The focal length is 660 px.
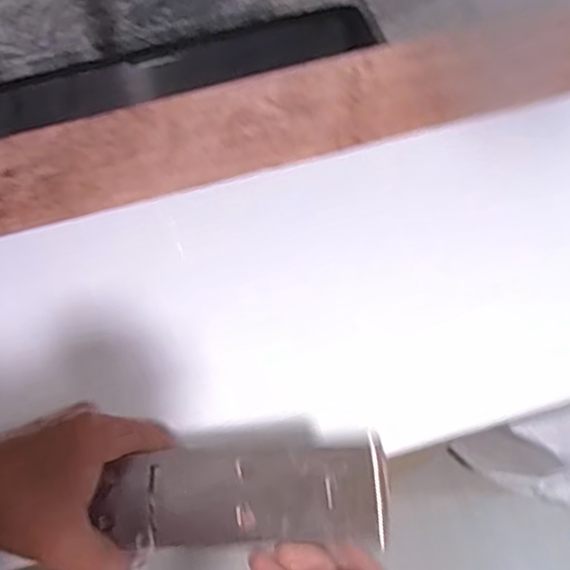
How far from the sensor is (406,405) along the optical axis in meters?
0.52

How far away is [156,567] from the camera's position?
49.65 inches

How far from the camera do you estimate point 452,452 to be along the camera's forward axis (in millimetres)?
1181

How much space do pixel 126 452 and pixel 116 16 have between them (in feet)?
1.77

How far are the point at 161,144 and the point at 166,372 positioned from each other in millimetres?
227

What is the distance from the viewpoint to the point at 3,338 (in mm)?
531

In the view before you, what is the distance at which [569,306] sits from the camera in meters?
0.57

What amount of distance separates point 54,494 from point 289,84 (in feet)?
1.50

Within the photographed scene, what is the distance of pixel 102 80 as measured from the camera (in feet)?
2.59

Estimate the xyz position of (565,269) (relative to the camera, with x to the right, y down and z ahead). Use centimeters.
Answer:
(23.9, -1.4, 58.8)

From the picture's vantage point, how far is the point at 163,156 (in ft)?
2.02

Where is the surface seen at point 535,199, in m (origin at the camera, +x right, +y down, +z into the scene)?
(0.222, -0.077, 0.610)

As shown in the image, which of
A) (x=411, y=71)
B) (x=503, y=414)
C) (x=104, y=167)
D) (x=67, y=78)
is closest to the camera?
(x=503, y=414)

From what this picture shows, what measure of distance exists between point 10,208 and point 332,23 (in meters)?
0.44

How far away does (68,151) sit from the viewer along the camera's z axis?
1.996ft

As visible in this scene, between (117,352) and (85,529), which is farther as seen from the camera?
(117,352)

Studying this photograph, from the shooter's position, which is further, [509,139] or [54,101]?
[54,101]

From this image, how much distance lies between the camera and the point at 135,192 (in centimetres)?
59.5

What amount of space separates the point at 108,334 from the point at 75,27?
0.37 m

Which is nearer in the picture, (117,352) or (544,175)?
(117,352)

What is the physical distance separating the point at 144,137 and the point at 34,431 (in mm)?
343

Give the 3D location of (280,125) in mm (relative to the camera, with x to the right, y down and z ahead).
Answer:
(-6, -155, 638)

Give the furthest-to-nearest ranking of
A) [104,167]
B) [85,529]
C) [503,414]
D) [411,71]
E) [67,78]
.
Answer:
1. [67,78]
2. [411,71]
3. [104,167]
4. [503,414]
5. [85,529]
